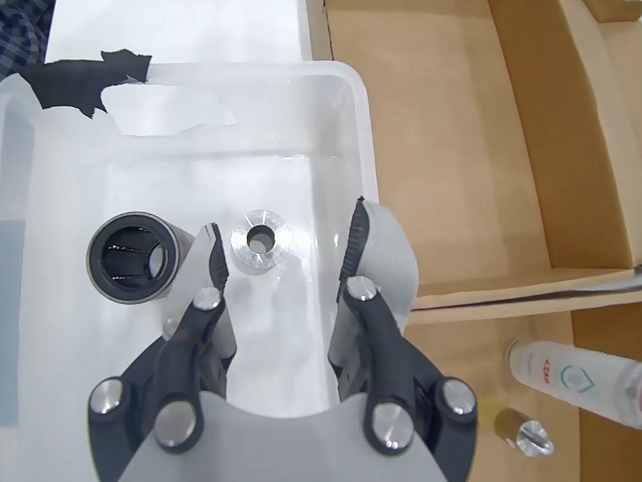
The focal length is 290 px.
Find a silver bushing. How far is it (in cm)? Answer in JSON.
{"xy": [261, 247], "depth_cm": 19.2}
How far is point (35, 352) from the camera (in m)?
0.21
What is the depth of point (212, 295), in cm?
8.9
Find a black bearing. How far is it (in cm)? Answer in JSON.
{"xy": [129, 264], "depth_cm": 18.6}
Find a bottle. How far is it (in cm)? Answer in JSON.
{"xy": [587, 381], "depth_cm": 16.8}
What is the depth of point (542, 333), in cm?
24.4
